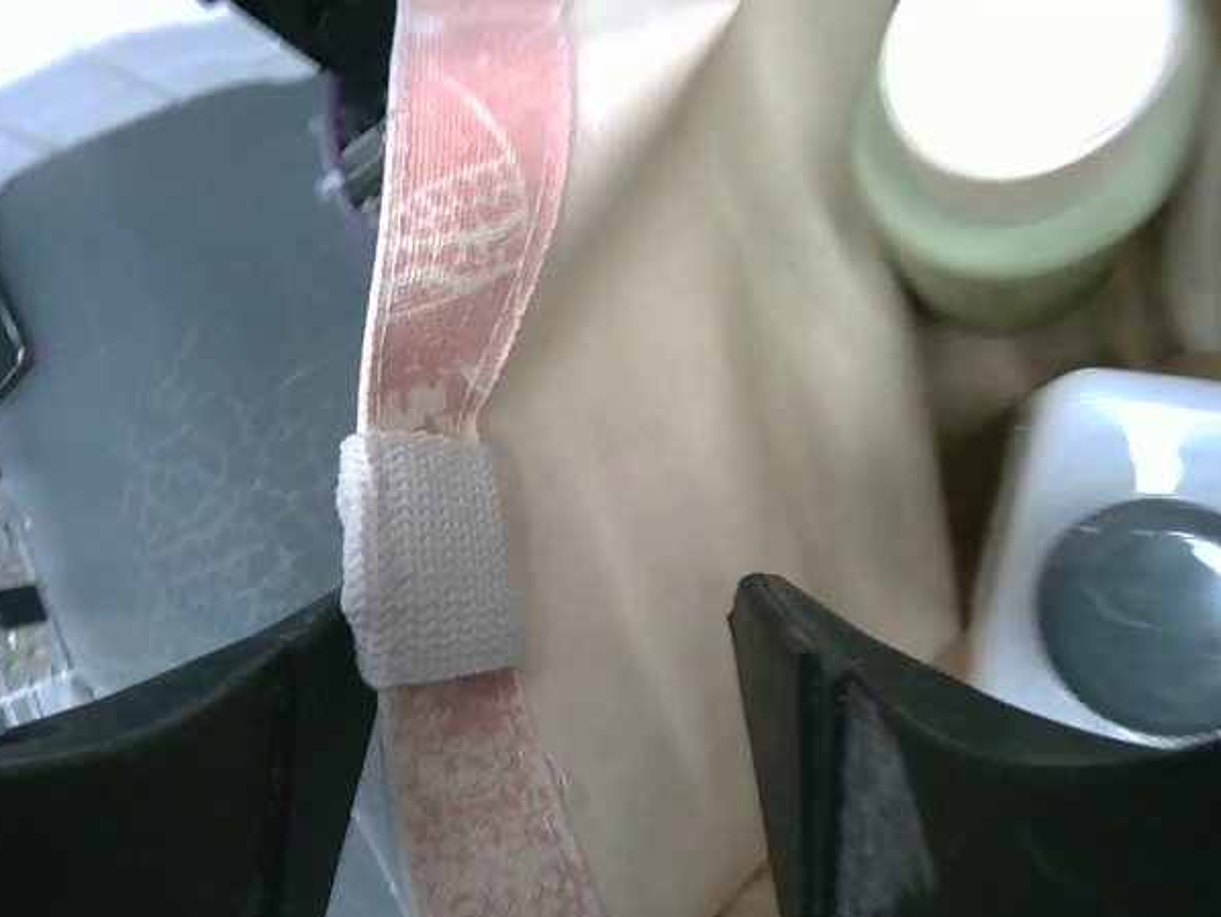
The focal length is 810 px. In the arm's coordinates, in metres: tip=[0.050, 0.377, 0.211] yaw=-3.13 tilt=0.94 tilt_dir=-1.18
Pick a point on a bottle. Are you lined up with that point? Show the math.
Bottle: at (1026, 127)
Spot straight below the gripper: (564, 588)
Error right in the picture: about 0.076 m
Error up in the picture: about 0.082 m
Picture right, in the arm's axes = (cos(yaw), sin(yaw)) = (cos(-3.13), sin(-3.13)) = (-1.000, -0.012)
Picture up, in the arm's axes = (-sin(yaw), cos(yaw)) = (0.012, -1.000)
Move = error right * picture right + error up * picture up = 0.076 * (-1.000, -0.012) + 0.082 * (0.012, -1.000) = (-0.075, -0.083) m
Target = tip + move = (0.050, 0.377) + (-0.075, -0.083) = (-0.025, 0.294) m
Distance to move = sqrt((-0.075)^2 + (-0.083)^2) = 0.112 m
Lined up (within 0.02 m)? 0.112 >= 0.02, so no
